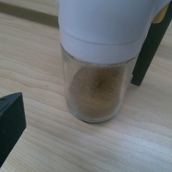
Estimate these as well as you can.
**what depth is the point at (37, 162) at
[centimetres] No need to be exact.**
13 cm or so.

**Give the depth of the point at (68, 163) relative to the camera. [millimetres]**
126 mm, roughly.

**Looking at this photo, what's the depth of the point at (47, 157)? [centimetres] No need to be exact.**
Looks like 13 cm.

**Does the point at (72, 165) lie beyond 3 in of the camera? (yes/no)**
Yes.

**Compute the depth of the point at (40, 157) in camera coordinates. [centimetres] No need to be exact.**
Somewhere near 13 cm.

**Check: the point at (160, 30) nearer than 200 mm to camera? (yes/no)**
Yes.

